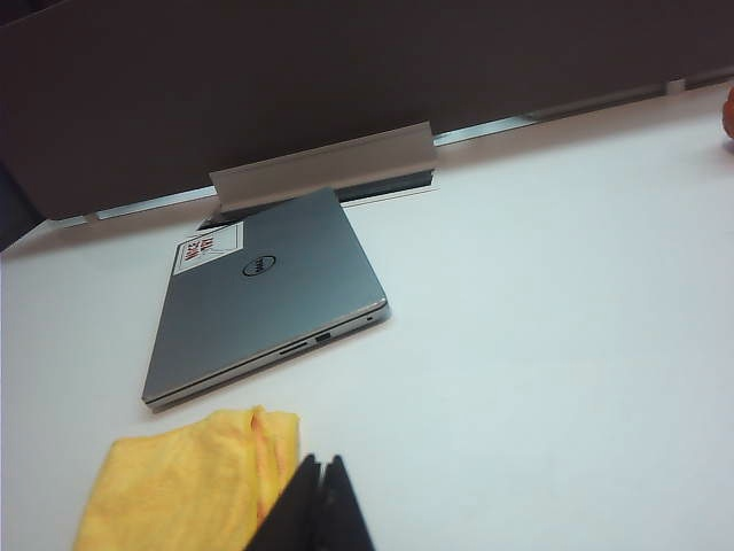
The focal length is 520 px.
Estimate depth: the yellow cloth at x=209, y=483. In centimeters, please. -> The camera is separated from the yellow cloth at x=209, y=483 by 35.0 cm.
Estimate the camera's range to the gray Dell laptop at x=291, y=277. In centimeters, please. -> From the lens, the gray Dell laptop at x=291, y=277 is about 54.7 cm away.
